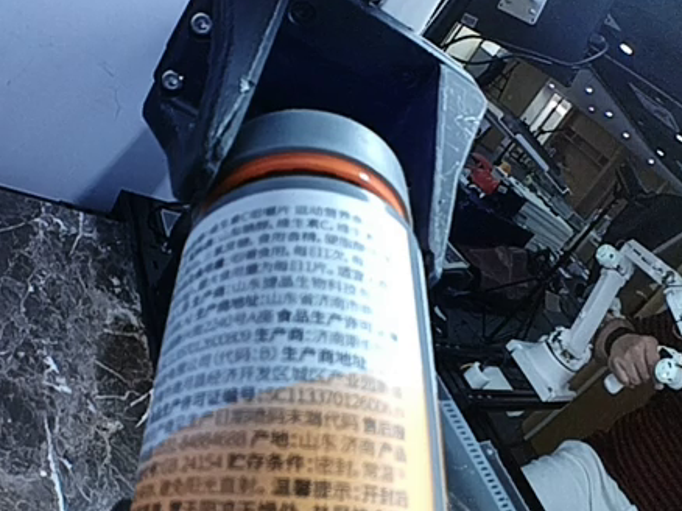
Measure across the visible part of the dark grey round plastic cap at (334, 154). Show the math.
Actual size: about 3.6 cm
Edge pixels: (241, 132), (401, 170)
Apparent size = sqrt((401 - 241)^2 + (170 - 132)^2) = 164 px
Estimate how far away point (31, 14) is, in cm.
54.9
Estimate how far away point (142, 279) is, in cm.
62.8
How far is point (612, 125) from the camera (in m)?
4.49
